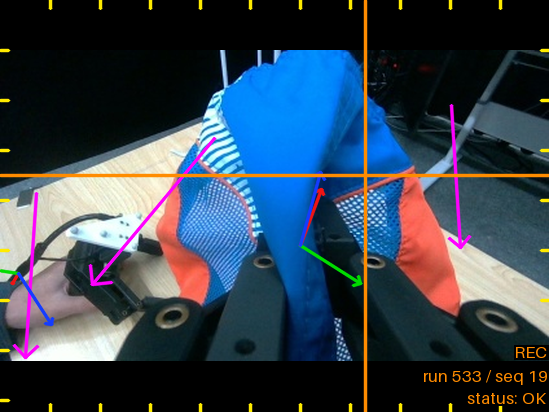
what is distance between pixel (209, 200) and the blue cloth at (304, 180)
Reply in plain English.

Straight line: 58 mm.

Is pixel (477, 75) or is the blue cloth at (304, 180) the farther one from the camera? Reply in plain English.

Pixel (477, 75) is the farther one.

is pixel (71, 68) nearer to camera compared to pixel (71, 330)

No.

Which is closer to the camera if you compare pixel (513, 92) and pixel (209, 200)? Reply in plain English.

It looks like pixel (209, 200) is nearer.

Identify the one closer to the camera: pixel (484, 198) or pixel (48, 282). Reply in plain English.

Looks like pixel (48, 282).

